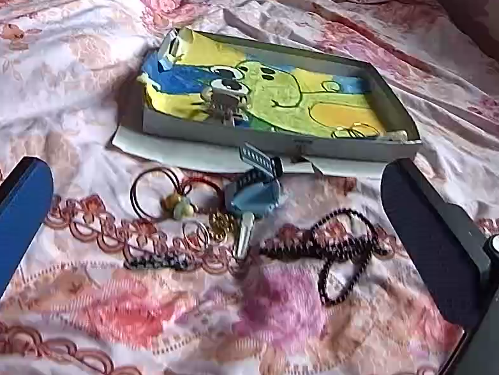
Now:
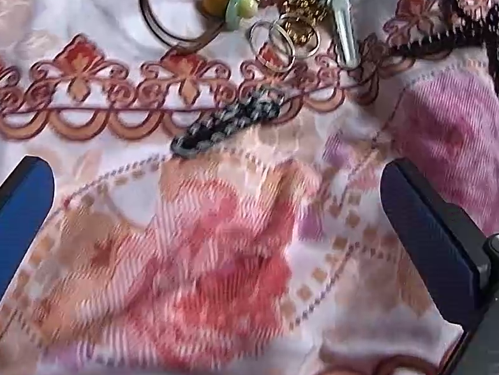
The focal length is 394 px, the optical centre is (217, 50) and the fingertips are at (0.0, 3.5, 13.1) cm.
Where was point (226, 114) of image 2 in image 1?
[157, 258]
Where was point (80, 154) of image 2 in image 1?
[78, 247]
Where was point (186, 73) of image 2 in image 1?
[143, 231]
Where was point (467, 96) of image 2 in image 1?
[295, 281]
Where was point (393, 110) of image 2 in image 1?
[251, 282]
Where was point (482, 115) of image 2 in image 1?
[300, 292]
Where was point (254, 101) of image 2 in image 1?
[175, 257]
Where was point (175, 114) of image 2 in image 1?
[131, 248]
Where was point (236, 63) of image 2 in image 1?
[171, 236]
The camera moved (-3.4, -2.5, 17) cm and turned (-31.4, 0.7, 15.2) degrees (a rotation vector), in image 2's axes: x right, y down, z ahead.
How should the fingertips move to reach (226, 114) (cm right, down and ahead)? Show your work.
In image 1: (157, 258)
Lens distortion: too large to triangulate
Estimated depth ≈ 18.1 cm
Right of the camera = (x - centre x) * depth / focal length = (226 - 217) * 18.1 / 394 = 0.4 cm
Down from the camera = (y - centre y) * depth / focal length = (114 - 50) * 18.1 / 394 = 2.9 cm
Offset = (right, down, depth) - fingertips = (0.4, 2.9, 18.1) - (0.0, 3.5, 13.1) = (0.4, -0.6, 5.0) cm
Between the fingers? no
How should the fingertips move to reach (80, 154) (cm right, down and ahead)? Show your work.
In image 1: (78, 247)
Lens distortion: too large to triangulate
Estimated depth ≈ 15.2 cm
Right of the camera ≈ -5.7 cm
Down from the camera ≈ 4.3 cm
Offset = (right, down, depth) - fingertips = (-5.7, 4.3, 15.2) - (0.0, 3.5, 13.1) = (-5.7, 0.8, 2.1) cm
Between the fingers? no
